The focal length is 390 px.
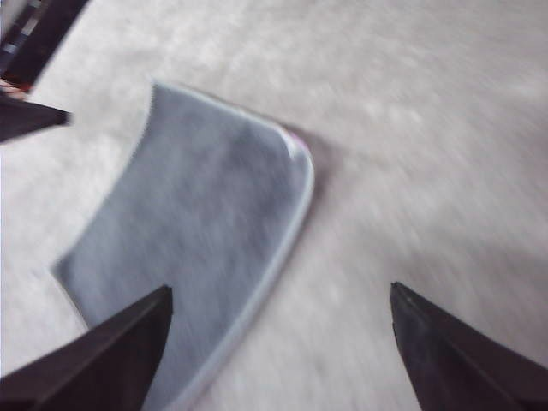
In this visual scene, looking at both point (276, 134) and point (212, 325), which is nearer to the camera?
point (212, 325)

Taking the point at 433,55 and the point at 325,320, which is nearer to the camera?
the point at 325,320

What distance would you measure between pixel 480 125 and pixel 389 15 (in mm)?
122

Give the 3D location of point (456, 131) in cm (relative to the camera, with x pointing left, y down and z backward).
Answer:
(-9.9, -4.1, -22.0)

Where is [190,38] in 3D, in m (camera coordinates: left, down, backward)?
(0.104, -0.190, -0.445)

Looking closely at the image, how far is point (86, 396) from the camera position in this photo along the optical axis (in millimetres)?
78

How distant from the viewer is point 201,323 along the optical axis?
26.8 centimetres

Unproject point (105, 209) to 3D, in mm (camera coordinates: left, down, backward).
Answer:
(179, 5, -396)

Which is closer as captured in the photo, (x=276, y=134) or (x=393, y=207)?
(x=393, y=207)

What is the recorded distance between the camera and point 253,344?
0.783 ft

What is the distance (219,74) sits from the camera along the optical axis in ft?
1.245

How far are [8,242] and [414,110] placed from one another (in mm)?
516

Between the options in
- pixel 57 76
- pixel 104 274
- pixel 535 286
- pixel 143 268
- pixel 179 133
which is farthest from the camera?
pixel 57 76

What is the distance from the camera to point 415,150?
22.9 centimetres

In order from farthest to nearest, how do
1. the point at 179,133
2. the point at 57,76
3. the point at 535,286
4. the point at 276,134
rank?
the point at 57,76, the point at 179,133, the point at 276,134, the point at 535,286

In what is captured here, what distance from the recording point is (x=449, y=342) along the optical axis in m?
0.089

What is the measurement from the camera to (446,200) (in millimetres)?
207

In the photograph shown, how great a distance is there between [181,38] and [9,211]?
34.0cm

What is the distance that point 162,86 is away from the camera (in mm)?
435

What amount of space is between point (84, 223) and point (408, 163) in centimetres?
33.9

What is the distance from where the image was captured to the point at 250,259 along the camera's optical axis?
0.874ft

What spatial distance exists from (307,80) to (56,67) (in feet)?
1.915

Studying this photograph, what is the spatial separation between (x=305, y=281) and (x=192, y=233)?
0.116m
